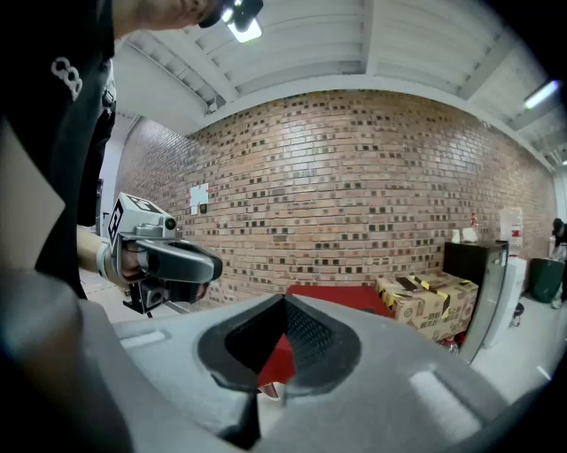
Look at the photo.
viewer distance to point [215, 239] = 124.5 centimeters
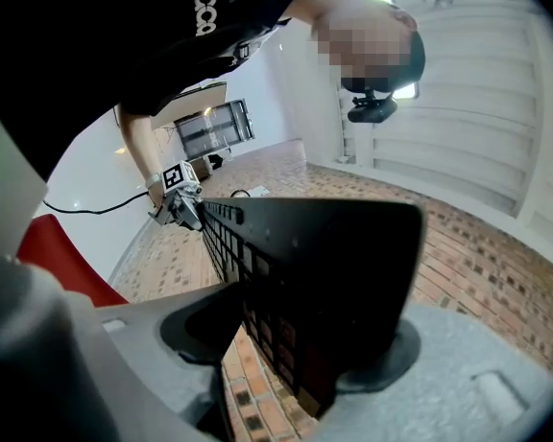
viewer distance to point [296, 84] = 154.4 centimeters
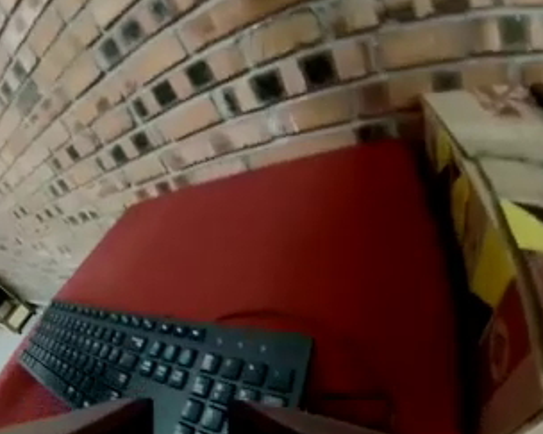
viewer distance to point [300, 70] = 39.8 centimeters
